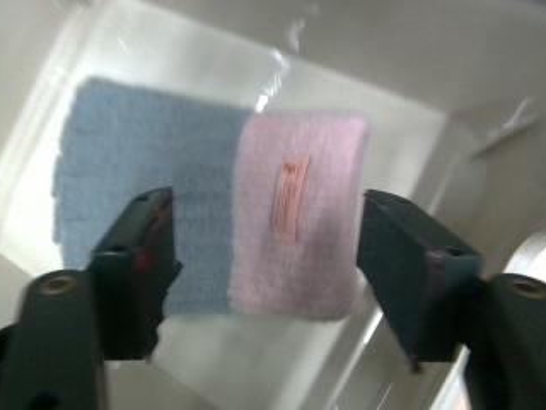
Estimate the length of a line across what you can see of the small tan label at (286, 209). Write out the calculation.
Actual size ≈ 3.4 cm
Edges: (281, 240), (295, 158)
Size in pixels = sqrt((295 - 281)^2 + (240 - 158)^2) = 83 px
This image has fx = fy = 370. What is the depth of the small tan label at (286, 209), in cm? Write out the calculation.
Depth = focal length * actual size / size in pixels = 370 * 3.4 / 83 = 15.2 cm
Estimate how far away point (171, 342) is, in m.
0.190
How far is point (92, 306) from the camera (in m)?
0.064
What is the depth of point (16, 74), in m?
0.217
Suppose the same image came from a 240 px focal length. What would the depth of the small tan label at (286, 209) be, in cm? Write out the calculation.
Depth = focal length * actual size / size in pixels = 240 * 3.4 / 83 = 9.8 cm
